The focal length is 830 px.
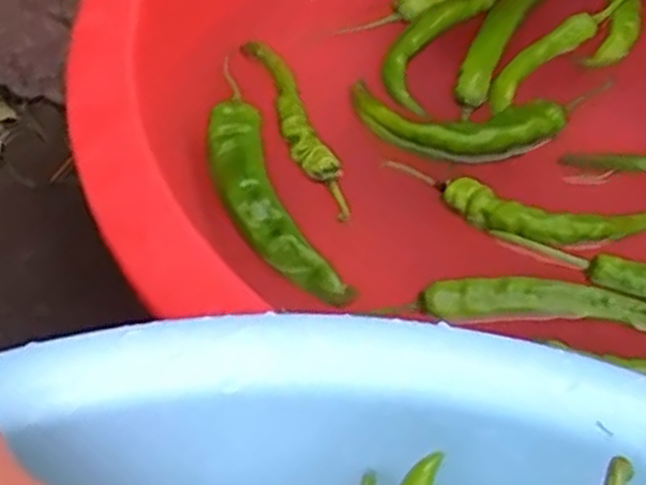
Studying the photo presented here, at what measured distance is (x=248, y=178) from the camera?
485mm

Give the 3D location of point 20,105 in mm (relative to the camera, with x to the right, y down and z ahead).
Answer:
(-234, -106, 655)

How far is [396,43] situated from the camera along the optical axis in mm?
570

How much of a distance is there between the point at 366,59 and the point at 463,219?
153 millimetres

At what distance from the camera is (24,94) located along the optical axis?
659 mm

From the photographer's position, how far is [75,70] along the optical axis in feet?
1.51

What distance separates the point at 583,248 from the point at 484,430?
0.755 feet

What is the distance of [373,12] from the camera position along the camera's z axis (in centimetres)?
62.0

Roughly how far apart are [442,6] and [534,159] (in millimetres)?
141

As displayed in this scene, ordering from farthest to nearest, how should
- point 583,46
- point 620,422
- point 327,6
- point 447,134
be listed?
point 327,6
point 583,46
point 447,134
point 620,422

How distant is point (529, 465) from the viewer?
0.862 ft

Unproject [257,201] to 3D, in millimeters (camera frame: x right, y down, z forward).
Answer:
(-37, -24, 475)

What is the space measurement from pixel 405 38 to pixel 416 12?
38mm

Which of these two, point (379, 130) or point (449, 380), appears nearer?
point (449, 380)

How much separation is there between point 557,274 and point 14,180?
0.38m

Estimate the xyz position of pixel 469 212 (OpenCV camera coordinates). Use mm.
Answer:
(86, -17, 486)

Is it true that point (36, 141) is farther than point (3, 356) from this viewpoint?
Yes

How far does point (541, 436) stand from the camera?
0.26 meters

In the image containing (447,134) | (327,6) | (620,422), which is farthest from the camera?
(327,6)

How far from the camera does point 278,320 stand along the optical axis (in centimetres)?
27.6

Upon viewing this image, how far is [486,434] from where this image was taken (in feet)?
0.87

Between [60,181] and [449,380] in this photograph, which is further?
[60,181]

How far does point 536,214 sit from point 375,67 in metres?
0.16
